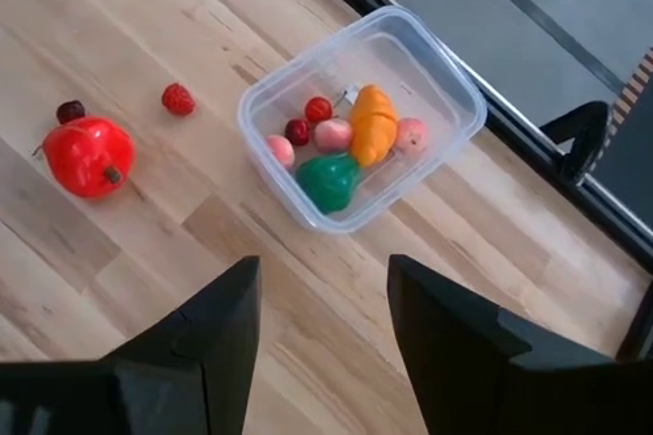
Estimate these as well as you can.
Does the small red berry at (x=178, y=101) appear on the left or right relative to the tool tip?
left

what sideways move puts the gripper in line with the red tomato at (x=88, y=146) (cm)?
left 15.1 cm

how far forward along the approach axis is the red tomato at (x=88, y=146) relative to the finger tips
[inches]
7.5 in

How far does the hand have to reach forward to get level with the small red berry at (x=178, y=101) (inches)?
10.2 in

